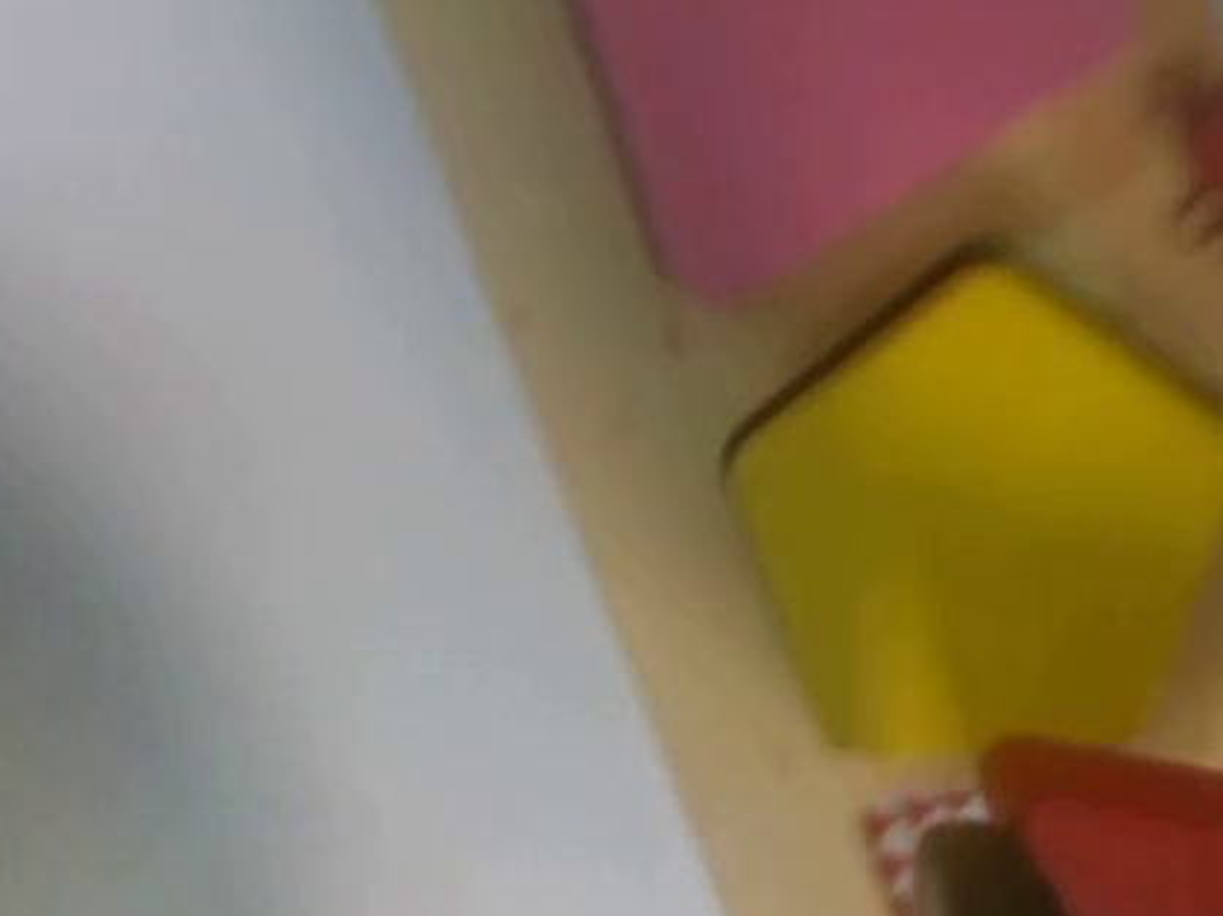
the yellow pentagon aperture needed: 0.038 metres
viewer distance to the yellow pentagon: 0.140 metres
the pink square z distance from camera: 0.130 metres
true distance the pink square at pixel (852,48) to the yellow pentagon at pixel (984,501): 0.036 metres
